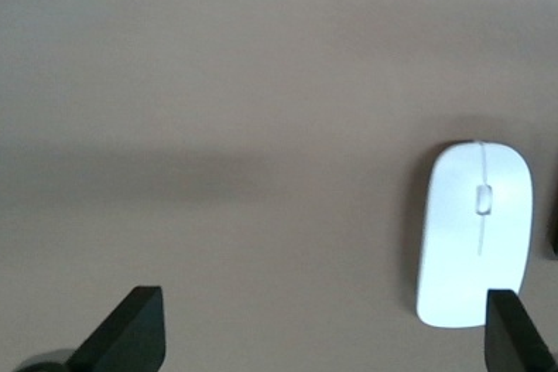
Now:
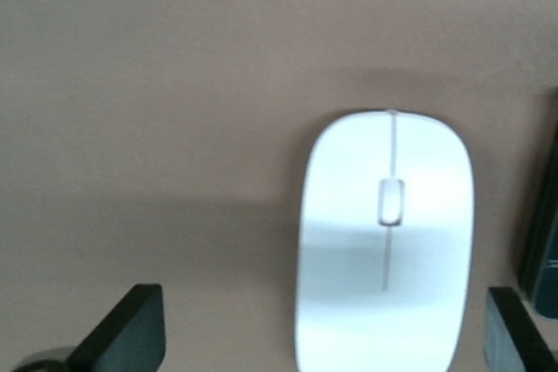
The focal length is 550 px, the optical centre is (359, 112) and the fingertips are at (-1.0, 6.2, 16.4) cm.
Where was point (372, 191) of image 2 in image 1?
[472, 193]
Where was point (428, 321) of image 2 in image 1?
[504, 273]
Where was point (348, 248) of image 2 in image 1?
[456, 229]
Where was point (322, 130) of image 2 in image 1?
[437, 157]
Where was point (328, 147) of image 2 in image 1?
[442, 169]
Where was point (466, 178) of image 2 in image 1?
[528, 185]
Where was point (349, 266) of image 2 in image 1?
[457, 241]
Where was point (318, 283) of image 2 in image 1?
[437, 252]
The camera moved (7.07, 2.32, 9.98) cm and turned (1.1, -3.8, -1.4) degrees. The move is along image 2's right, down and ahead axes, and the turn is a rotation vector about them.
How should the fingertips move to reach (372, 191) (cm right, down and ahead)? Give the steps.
Match in image 1: (472, 193)
Lens distortion: small
Without the rotation = (472, 193) rotated by (-1.1, 3.8, 1.4) degrees = (509, 208)
Shift in x = 509 - 372 = 137 px
Pixels from centre = 509 - 359 = 150 px
Depth = (focal length × move right - pixels from centre × move ahead) / shift = (550 × 7.07 - 150 × 9.98) / 137 = (3888.5 - 1497) / 137 = 2391.5 / 137 = 17.5 cm
Right of the camera = (x - centre x) × depth / focal length = (372 - 359) × 17.5 / 550 = 0.4 cm
Down from the camera = (y - centre y) × depth / focal length = (191 - 112) × 17.5 / 550 = 2.5 cm
Offset = (right, down, depth) - fingertips = (0.4, 2.5, 17.5) - (-1.0, 6.2, 16.4) = (1.4, -3.7, 1.1) cm
Would the fingertips close on that exact spot? no
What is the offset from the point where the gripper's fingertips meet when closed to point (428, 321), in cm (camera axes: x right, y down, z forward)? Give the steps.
Match in image 1: (504, 273)
Lens distortion: small
Without the rotation = (504, 273) rotated by (-1.1, 3.8, 1.4) degrees = (541, 292)
Shift in x = 541 - 428 = 113 px
Pixels from centre = 541 - 359 = 182 px
Depth = (focal length × move right - pixels from centre × move ahead) / shift = (550 × 7.07 - 182 × 9.98) / 113 = (3888.5 - 1816.36) / 113 = 2072.14 / 113 = 18.3 cm
Right of the camera = (x - centre x) × depth / focal length = (428 - 359) × 18.3 / 550 = 2.3 cm
Down from the camera = (y - centre y) × depth / focal length = (321 - 112) × 18.3 / 550 = 7.0 cm
Offset = (right, down, depth) - fingertips = (2.3, 7.0, 18.3) - (-1.0, 6.2, 16.4) = (3.3, 0.8, 1.9) cm
Would the fingertips close on that exact spot? no
